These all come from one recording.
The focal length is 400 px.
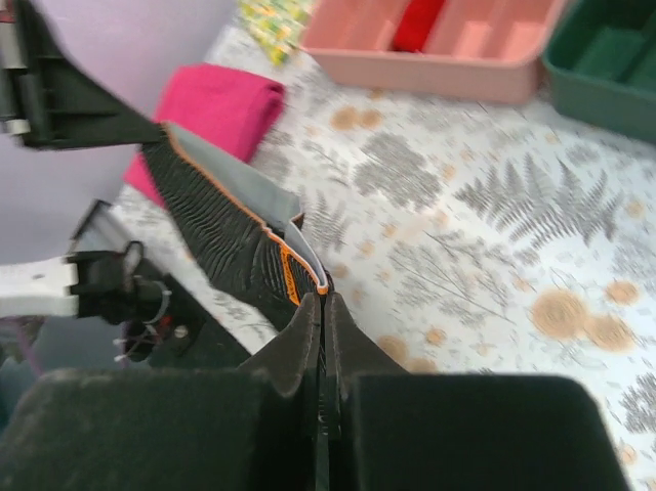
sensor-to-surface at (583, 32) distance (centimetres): 40
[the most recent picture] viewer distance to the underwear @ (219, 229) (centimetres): 26
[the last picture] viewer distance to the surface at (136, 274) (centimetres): 67
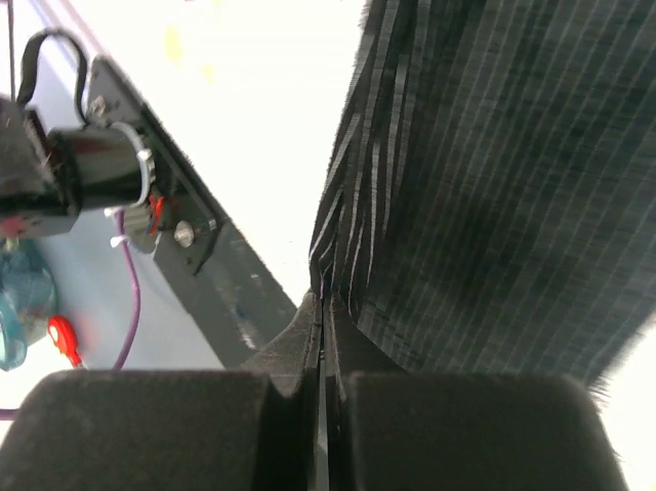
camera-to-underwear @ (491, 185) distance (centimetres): 16
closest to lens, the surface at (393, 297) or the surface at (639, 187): surface at (639, 187)
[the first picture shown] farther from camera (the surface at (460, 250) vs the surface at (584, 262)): surface at (460, 250)
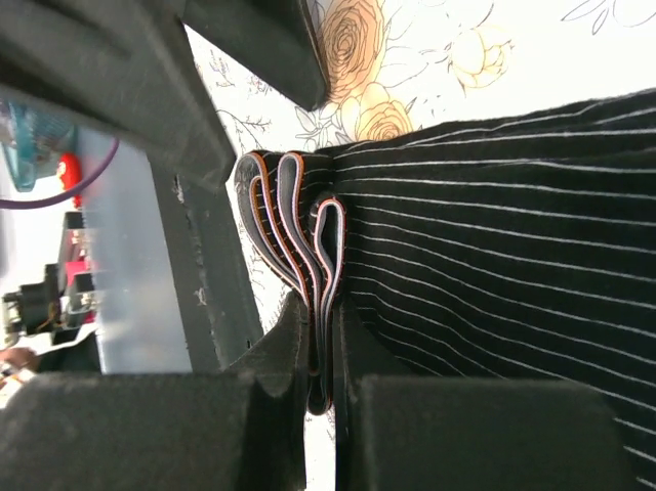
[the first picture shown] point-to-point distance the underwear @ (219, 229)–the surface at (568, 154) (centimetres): 36
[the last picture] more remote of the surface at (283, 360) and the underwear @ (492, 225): underwear @ (492, 225)
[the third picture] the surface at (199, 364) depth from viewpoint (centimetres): 29
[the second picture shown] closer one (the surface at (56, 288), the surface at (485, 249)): surface at (485, 249)
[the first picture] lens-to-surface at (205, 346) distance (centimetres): 57
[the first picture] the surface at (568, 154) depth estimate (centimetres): 41
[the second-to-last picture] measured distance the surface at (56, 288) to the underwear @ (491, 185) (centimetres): 68
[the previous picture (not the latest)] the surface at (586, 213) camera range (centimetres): 14
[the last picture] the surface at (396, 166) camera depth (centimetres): 13
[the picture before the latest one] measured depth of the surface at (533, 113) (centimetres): 14
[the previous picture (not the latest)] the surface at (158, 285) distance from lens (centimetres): 38
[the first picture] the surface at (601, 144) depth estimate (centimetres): 40
